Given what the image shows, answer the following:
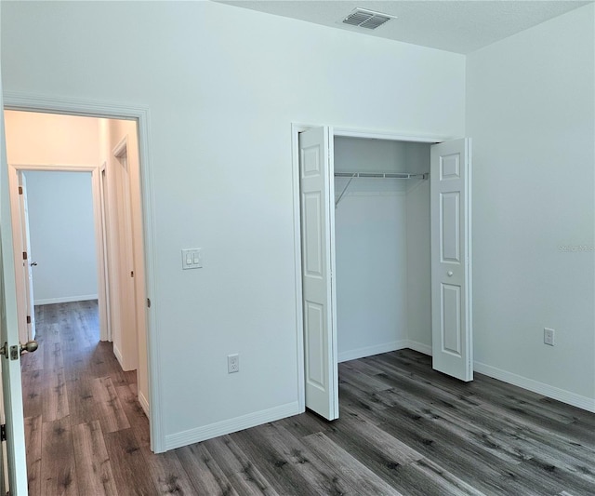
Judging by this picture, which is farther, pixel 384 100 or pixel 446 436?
pixel 384 100

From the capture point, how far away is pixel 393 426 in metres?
3.14

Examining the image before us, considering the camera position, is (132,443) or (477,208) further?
(477,208)

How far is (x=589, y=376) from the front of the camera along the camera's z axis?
329 cm

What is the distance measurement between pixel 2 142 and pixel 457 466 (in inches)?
106

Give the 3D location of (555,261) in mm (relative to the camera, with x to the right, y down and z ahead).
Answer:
(1918, 104, 3457)

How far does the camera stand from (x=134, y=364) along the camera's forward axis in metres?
4.51

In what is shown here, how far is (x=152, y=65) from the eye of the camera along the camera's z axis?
2.75 meters

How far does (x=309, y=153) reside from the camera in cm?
323

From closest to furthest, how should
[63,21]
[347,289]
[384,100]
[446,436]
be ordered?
[63,21], [446,436], [384,100], [347,289]

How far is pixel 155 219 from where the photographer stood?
280 cm

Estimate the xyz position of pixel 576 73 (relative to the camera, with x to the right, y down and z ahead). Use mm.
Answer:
(1957, -1218, 3258)

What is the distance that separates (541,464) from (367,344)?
215 cm

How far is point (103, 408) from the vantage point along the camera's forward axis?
3.61 m

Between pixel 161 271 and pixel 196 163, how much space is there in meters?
0.70

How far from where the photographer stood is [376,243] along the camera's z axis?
4637 millimetres

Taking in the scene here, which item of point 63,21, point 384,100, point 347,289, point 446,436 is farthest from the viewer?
point 347,289

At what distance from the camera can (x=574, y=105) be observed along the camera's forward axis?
329cm

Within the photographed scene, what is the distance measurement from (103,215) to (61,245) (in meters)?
3.68

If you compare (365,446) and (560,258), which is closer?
(365,446)

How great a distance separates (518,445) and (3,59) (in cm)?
361

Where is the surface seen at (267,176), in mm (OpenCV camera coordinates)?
(-206, -488, 3170)

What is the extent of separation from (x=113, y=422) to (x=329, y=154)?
243 cm
